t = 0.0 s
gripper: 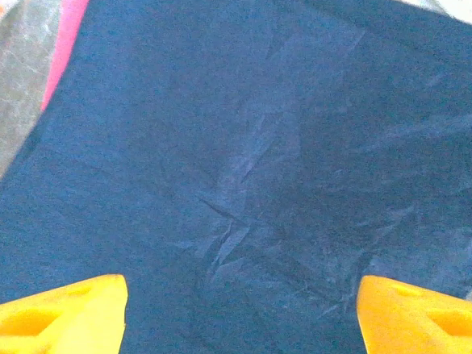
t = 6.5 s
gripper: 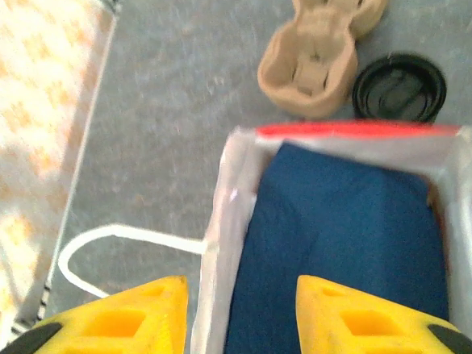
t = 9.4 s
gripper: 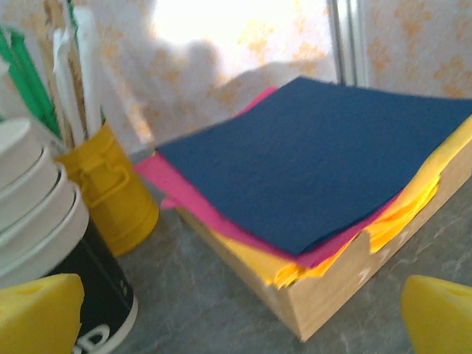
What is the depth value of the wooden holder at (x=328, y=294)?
Approx. 0.188 m

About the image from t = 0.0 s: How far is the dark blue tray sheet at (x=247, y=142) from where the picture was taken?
Approx. 0.135 m

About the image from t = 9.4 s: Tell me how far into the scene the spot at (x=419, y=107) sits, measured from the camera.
Approx. 0.255 m

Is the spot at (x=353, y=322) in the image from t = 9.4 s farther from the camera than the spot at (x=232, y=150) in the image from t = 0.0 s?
Yep

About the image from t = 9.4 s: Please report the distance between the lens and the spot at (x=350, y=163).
Approx. 0.224 m

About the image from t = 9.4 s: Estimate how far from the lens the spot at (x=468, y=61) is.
Approx. 0.309 m

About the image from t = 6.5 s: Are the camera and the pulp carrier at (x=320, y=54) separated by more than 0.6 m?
Nope

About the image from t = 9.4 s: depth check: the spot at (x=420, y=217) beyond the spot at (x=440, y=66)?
Nope

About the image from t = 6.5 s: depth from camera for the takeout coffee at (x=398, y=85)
Approx. 0.340 m

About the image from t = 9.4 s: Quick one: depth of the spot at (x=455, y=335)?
Approx. 0.071 m

